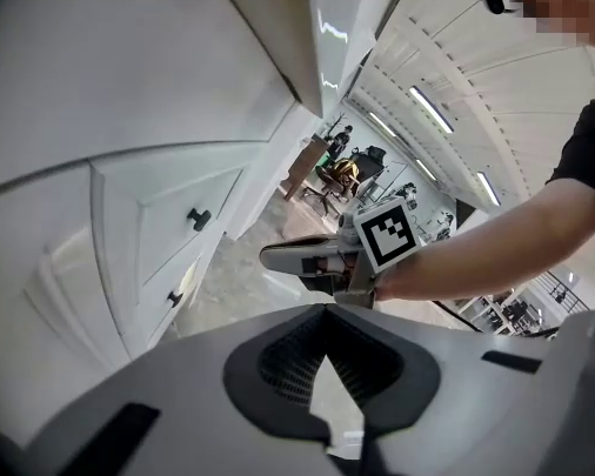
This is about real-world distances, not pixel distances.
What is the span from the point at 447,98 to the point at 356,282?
13.709ft

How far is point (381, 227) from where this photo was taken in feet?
0.579

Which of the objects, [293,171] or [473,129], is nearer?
[293,171]

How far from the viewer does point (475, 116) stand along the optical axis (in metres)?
1.796

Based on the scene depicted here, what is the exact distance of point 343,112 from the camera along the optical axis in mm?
4714

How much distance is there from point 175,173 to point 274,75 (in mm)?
135

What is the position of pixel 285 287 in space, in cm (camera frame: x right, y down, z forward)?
(-7.7, 29.9, 107.9)

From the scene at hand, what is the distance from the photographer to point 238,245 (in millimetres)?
1087

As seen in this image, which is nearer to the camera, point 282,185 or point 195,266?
point 195,266

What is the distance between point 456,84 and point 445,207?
500.4cm

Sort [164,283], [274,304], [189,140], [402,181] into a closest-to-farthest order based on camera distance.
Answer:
[189,140]
[164,283]
[274,304]
[402,181]

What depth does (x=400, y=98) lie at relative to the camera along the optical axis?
3302mm

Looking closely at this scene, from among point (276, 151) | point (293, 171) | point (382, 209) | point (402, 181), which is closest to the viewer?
point (382, 209)

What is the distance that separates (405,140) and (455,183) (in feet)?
8.809

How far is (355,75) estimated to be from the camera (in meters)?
3.564

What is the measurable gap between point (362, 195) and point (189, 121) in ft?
18.820

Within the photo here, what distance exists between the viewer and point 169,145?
0.336 feet

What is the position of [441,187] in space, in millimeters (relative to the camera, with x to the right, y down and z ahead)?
(5188, -1764, 5037)

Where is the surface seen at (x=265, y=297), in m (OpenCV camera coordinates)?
(-0.174, 0.318, 0.941)

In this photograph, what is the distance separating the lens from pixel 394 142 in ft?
15.684

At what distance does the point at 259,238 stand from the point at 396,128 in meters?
5.918

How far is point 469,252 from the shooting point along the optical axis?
14.5cm

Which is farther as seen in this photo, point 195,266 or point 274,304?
point 274,304
